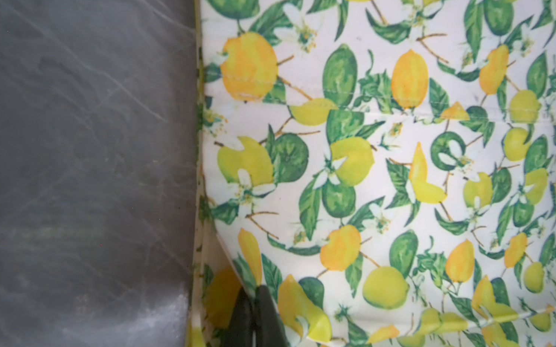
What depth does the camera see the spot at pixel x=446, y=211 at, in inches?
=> 5.7in
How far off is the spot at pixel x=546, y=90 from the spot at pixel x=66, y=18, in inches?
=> 9.5in
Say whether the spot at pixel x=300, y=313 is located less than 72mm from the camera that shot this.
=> no
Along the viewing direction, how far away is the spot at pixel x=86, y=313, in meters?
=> 0.097m
